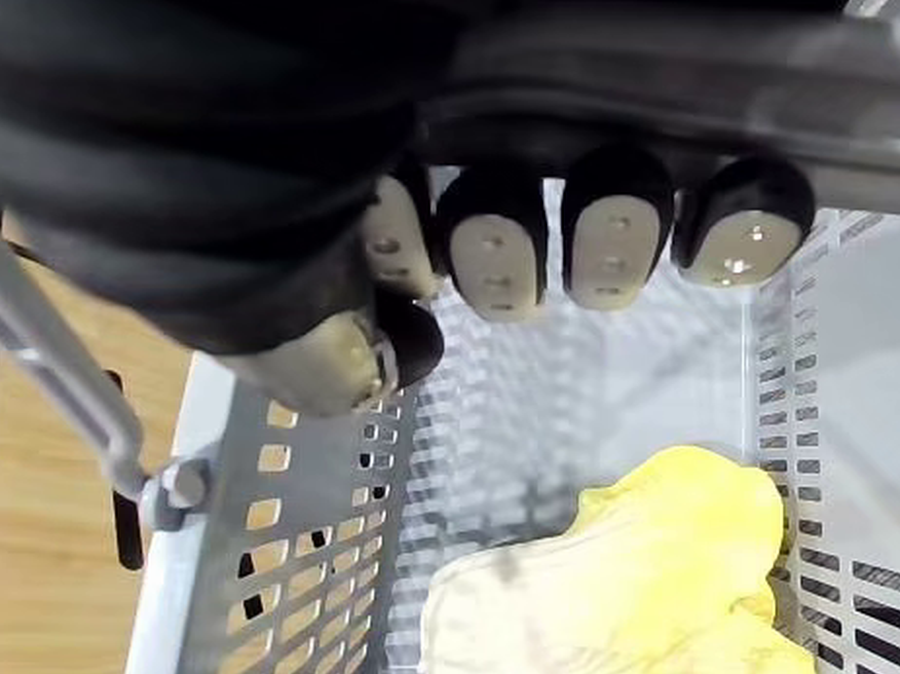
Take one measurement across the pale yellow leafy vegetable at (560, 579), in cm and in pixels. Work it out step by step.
True size ~ 16.3 cm
Edge pixels: (430, 584), (767, 573)
Size in the image = sqrt((767 - 430)**2 + (584 - 573)**2) = 337 px
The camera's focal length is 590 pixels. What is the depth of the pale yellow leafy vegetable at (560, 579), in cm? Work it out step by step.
Distance = focal length * true size / size in the image = 590 * 16.3 / 337 = 28.5 cm
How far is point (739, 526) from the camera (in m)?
0.288
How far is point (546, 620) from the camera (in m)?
0.281
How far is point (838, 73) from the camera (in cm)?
7.1
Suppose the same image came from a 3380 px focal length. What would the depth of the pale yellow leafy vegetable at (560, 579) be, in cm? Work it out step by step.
Distance = focal length * true size / size in the image = 3380 * 16.3 / 337 = 163.5 cm
